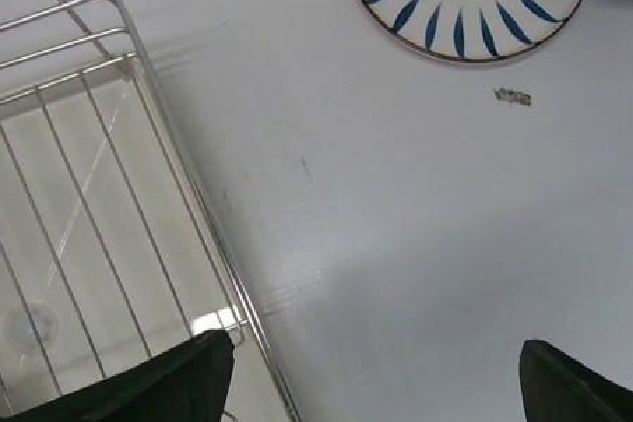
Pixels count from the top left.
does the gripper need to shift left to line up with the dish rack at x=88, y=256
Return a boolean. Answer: True
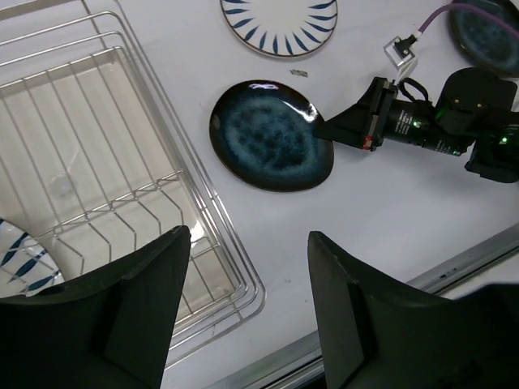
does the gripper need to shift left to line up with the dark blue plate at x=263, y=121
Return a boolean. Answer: False
